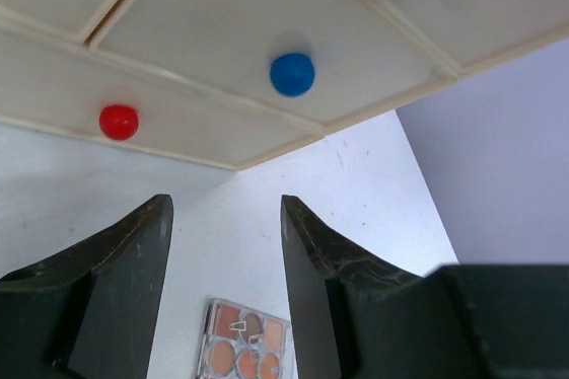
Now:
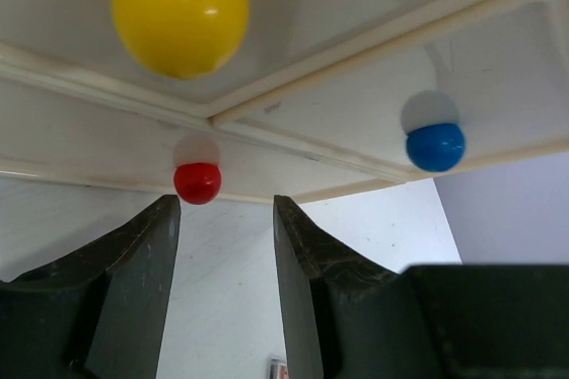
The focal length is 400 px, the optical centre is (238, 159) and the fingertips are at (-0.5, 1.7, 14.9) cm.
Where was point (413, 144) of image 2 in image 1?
[276, 74]
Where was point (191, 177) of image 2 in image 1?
[111, 117]
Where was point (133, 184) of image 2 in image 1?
[78, 136]
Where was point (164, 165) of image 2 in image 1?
[91, 109]
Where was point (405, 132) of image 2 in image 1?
[269, 61]
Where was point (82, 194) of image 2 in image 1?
[33, 140]
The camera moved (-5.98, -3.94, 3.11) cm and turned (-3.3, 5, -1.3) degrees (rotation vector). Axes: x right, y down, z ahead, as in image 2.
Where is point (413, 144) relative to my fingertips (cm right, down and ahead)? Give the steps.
Same point in image 1: (276, 74)
Lens distortion: small
Corrected for the turn = (276, 74) rotated by (3.3, -5, 1.3) degrees = (243, 51)
Parallax in x = 243 - 413 = -170 px
Pixels from centre = 243 - 238 = 5 px
Depth = (focal length * move right - pixels from centre * move ahead) / parallax = (400 * (-5.98) - 5 * 3.11) / (-170) = (-2392 - 15.55) / (-170) = -2407.55 / (-170) = 14.2 cm
Right of the camera = (x - centre x) * depth / focal length = (413 - 238) * 14.2 / 400 = 6.2 cm
Down from the camera = (y - centre y) * depth / focal length = (144 - 159) * 14.2 / 400 = -0.5 cm
Offset = (right, down, depth) - fingertips = (6.2, -0.5, 14.2) - (-0.5, 1.7, 14.9) = (6.7, -2.2, -0.7) cm
Is that point where the fingertips would close? no
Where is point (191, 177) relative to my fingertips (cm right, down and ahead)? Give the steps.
Same point in image 1: (111, 117)
Lens distortion: small
Corrected for the turn = (111, 117) rotated by (3.3, -5, 1.3) degrees = (71, 88)
Parallax in x = 71 - 191 = -120 px
Pixels from centre = 71 - 238 = -167 px
Depth = (focal length * move right - pixels from centre * move ahead) / parallax = (400 * (-5.98) - (-167) * 3.11) / (-120) = (-2392 - (-519.37)) / (-120) = -1872.63 / (-120) = 15.6 cm
Right of the camera = (x - centre x) * depth / focal length = (191 - 238) * 15.6 / 400 = -1.8 cm
Down from the camera = (y - centre y) * depth / focal length = (177 - 159) * 15.6 / 400 = 0.7 cm
Offset = (right, down, depth) - fingertips = (-1.8, 0.7, 15.6) - (-0.5, 1.7, 14.9) = (-1.3, -1.0, 0.7) cm
Is that point where the fingertips would close? maybe
